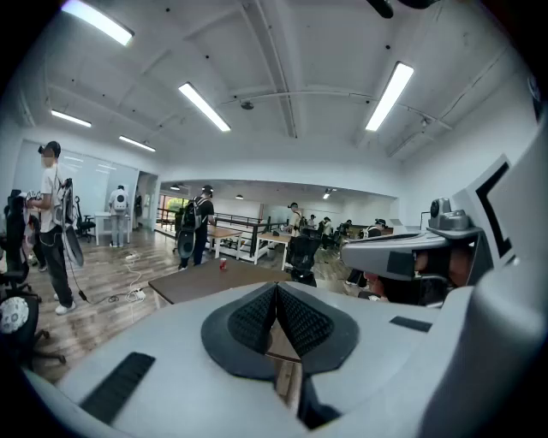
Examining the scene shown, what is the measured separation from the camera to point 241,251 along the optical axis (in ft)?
11.780

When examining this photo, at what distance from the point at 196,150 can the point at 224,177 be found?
5.888 feet

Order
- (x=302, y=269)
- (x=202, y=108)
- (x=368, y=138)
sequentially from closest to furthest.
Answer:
(x=302, y=269) → (x=202, y=108) → (x=368, y=138)

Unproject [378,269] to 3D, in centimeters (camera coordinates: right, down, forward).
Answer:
(9.1, 4.4, 9.2)

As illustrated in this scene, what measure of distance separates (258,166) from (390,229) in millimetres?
4017

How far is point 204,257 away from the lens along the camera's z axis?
116.34 inches

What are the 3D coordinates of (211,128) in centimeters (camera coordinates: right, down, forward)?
(-187.1, -268.1, 315.3)

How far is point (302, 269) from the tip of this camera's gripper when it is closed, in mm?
979

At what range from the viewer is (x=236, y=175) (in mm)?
3367

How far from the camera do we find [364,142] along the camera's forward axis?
91.91 inches

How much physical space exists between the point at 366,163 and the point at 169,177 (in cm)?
652.2

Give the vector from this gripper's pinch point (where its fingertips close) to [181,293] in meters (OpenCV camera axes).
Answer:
(-0.528, 0.368, 0.460)

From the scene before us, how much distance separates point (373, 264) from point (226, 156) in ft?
13.591

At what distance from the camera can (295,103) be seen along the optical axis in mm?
1936

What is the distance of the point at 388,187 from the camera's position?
2408mm

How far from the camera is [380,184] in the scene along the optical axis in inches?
96.88

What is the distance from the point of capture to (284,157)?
305.4cm

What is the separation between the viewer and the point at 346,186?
8.768ft

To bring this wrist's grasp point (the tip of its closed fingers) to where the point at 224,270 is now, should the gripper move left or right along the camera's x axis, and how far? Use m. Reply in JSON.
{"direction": "left", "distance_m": 0.423}

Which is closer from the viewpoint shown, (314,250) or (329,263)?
(314,250)

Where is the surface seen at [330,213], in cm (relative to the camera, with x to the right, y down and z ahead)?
(232.2, -22.7, 520.0)

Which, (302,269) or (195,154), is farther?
(195,154)

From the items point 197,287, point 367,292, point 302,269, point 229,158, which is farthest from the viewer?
point 229,158

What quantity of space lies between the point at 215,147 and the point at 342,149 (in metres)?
3.680

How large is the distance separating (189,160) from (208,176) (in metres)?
1.259

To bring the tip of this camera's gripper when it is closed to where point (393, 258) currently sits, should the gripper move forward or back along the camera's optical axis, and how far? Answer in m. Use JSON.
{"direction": "back", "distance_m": 0.028}

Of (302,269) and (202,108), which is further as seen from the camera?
(202,108)
